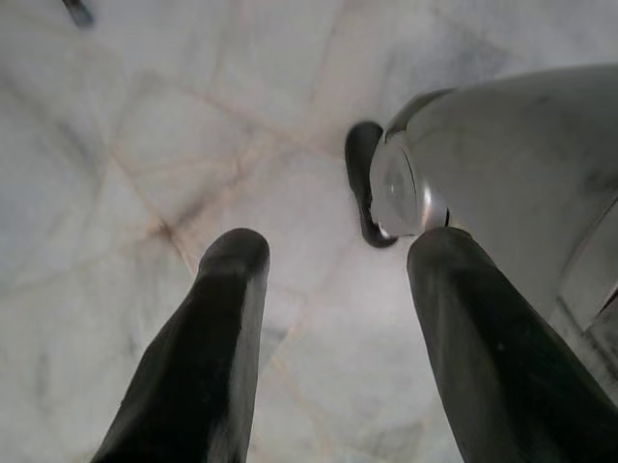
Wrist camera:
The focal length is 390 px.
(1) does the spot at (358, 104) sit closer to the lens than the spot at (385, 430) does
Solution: yes
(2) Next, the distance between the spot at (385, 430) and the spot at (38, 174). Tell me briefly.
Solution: That's roughly 67.3 centimeters.
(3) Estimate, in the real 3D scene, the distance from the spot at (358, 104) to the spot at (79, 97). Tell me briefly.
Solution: 39.5 centimeters or so.
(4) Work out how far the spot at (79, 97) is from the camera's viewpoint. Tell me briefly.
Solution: Its depth is about 54.3 centimeters.
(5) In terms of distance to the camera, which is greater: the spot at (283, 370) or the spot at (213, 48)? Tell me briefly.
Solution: The spot at (283, 370).
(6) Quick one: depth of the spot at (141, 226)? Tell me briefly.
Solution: The depth is 58.5 centimeters.
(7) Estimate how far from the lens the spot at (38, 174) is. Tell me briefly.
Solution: The depth is 56.8 centimeters.
